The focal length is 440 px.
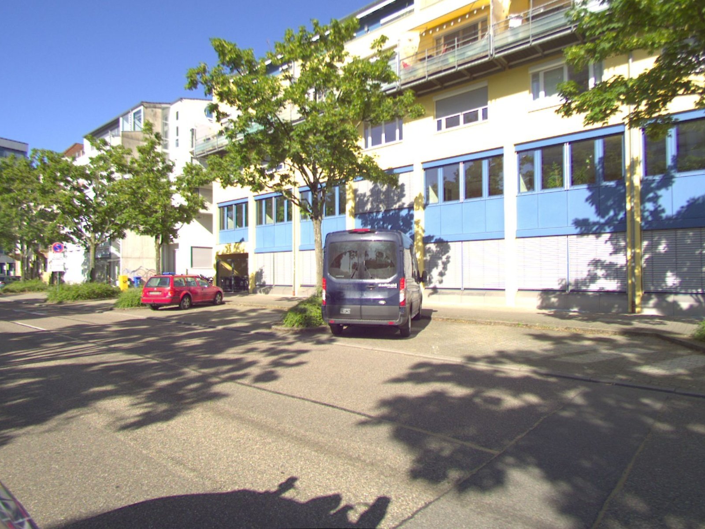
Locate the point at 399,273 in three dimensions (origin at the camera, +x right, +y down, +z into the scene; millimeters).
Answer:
(1026, 201, 9677)

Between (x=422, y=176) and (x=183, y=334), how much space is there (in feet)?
41.0

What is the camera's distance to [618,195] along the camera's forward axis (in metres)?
15.0

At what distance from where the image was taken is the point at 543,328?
462 inches

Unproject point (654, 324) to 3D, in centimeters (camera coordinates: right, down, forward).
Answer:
(777, 151, 1166)

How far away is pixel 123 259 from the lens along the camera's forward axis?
39394mm

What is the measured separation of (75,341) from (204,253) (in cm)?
3512

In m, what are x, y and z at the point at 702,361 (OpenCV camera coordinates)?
(6.02, 1.62, 7.83)

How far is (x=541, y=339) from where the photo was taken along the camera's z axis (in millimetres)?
10274

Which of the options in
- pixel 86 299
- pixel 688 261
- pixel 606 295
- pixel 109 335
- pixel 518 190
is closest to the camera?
pixel 109 335

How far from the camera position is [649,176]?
47.5 feet

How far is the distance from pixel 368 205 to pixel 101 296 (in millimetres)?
17295

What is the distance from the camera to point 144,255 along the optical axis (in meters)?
41.0

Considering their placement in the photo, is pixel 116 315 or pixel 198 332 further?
pixel 116 315

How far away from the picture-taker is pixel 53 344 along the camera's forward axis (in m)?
9.67

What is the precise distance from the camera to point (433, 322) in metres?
13.6

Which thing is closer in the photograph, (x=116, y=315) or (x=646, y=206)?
(x=646, y=206)

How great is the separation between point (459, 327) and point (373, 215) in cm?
1016

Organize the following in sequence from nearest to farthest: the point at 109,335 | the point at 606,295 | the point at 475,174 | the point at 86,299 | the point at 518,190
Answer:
1. the point at 109,335
2. the point at 606,295
3. the point at 518,190
4. the point at 475,174
5. the point at 86,299

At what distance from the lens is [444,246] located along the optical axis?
18938 millimetres

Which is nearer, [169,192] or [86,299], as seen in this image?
[169,192]

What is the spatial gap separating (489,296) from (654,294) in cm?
528

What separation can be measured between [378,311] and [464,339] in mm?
2235
